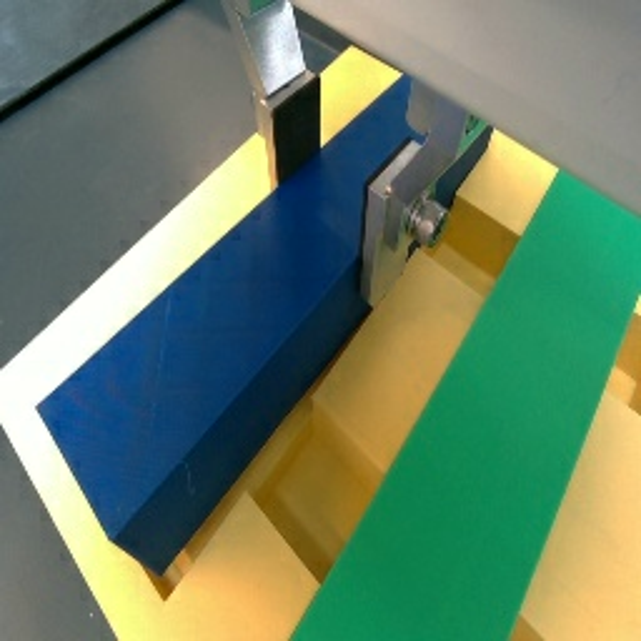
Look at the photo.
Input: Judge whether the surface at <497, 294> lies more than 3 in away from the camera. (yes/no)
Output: yes
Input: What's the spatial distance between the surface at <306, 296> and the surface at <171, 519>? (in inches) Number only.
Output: 2.6
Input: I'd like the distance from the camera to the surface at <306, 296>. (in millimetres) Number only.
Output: 131
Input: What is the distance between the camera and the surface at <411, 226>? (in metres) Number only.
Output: 0.122
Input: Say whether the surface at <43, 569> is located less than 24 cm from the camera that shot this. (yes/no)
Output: yes
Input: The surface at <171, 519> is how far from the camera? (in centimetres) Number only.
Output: 11.8
